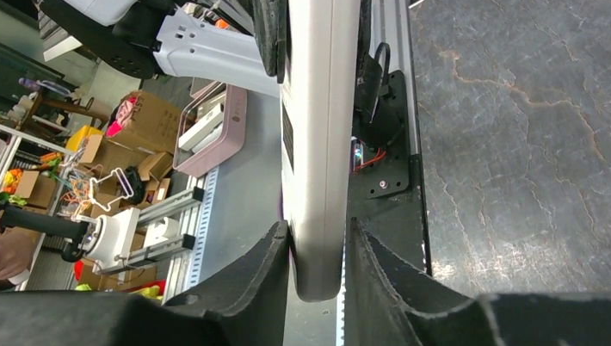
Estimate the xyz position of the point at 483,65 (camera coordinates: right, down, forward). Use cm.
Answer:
(22.9, -13.8, 47.0)

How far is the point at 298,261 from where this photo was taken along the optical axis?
0.127m

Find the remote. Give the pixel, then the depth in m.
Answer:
(317, 148), 0.105 m

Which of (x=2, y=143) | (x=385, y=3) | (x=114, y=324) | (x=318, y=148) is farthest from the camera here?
(x=2, y=143)

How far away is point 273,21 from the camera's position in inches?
3.91

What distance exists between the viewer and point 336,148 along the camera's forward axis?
0.105 meters

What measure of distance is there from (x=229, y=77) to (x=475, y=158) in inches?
11.94

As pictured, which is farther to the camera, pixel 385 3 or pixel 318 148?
pixel 385 3

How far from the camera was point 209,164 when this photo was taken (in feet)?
2.706

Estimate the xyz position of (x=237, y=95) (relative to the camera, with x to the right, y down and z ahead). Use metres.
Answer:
(-0.148, -0.169, 0.824)

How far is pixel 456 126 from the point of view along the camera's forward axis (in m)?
0.462

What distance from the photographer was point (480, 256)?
1.251ft

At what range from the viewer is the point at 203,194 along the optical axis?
830 mm

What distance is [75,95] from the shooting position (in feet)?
15.175

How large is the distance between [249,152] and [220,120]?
116mm

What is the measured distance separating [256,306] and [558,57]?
0.474m

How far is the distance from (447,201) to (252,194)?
0.379 m

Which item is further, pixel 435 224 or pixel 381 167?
pixel 381 167
